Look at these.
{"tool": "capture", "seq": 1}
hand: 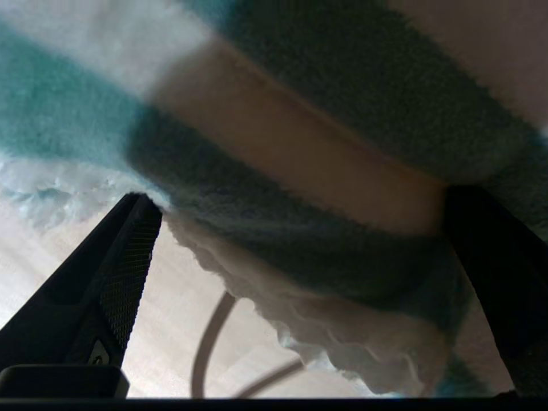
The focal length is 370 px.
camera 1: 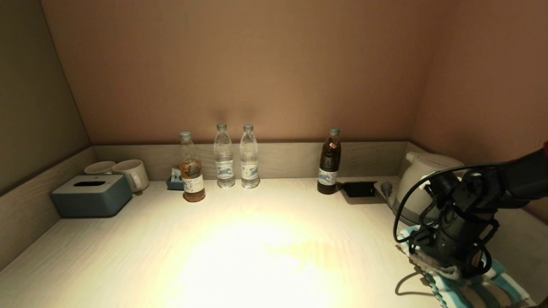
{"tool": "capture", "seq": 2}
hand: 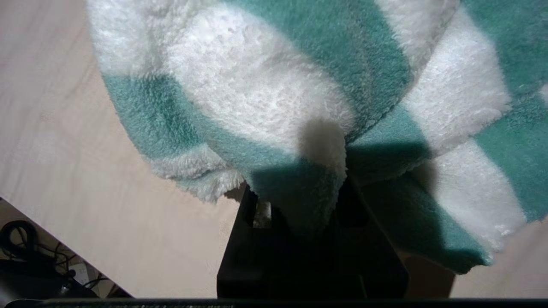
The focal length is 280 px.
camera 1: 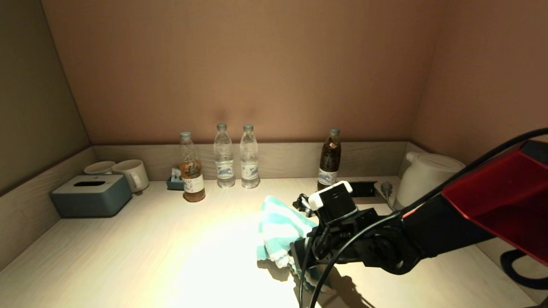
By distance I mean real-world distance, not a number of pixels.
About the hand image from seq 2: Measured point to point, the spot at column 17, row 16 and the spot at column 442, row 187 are 249 mm apart.
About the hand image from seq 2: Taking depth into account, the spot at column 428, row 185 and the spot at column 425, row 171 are 7 mm apart.
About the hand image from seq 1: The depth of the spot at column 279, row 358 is 166 mm.
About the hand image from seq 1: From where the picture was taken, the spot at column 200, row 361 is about 171 mm away.
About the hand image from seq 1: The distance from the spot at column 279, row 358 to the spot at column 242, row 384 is 28 mm.
